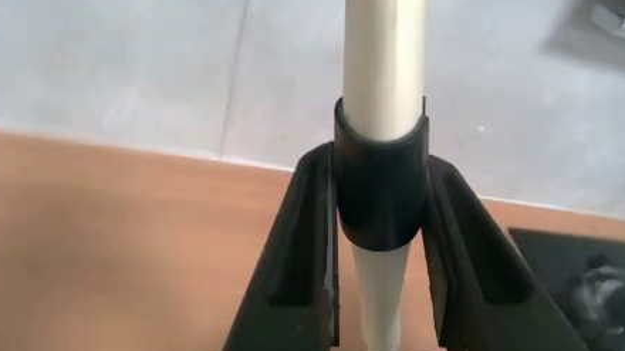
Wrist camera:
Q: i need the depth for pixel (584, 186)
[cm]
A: ~86.1 centimeters.
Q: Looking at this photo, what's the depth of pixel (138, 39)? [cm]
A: ~58.7 centimeters.
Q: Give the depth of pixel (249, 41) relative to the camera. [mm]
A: ~602 millimeters.
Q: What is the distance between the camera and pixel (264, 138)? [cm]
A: ~71.4 centimeters.
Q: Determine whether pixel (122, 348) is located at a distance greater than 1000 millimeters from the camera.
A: No.
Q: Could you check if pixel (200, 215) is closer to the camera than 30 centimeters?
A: No.
